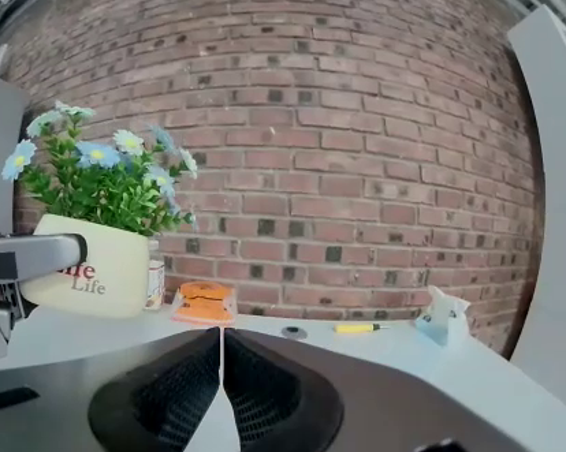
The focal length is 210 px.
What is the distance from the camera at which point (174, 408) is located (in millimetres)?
55

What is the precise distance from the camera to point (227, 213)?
0.50 meters

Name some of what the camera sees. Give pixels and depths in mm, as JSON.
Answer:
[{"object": "pot", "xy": [95, 265], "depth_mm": 109}]

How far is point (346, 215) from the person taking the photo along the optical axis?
528 millimetres

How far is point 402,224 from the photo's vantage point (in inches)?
21.44

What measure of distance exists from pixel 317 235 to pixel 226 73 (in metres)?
0.50

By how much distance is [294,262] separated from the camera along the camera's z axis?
1.712 feet

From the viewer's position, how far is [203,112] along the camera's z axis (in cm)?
48.0

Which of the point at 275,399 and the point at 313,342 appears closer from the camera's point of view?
the point at 275,399

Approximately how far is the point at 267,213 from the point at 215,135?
0.24m

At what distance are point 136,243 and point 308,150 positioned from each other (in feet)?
1.52

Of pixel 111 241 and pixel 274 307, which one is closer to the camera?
pixel 111 241

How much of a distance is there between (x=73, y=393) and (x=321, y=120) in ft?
1.97

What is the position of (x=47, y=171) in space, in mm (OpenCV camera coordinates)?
(-818, -216, 419)

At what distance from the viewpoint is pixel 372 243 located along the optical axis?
1.766 feet

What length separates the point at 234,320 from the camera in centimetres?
42.8

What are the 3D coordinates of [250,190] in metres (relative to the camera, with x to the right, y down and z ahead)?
(-0.077, -0.088, 0.503)

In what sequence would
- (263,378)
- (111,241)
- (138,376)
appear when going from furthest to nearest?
(111,241) > (263,378) > (138,376)
